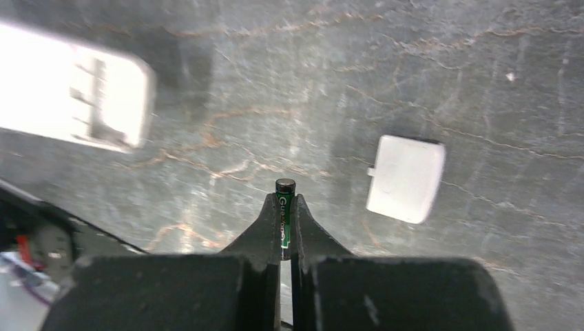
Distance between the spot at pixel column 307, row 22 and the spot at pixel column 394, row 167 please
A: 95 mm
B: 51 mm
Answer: A: 95 mm
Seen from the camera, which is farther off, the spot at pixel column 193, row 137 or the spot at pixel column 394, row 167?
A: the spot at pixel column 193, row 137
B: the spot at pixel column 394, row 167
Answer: A: the spot at pixel column 193, row 137
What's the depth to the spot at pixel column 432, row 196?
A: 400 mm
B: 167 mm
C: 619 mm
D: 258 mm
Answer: B: 167 mm
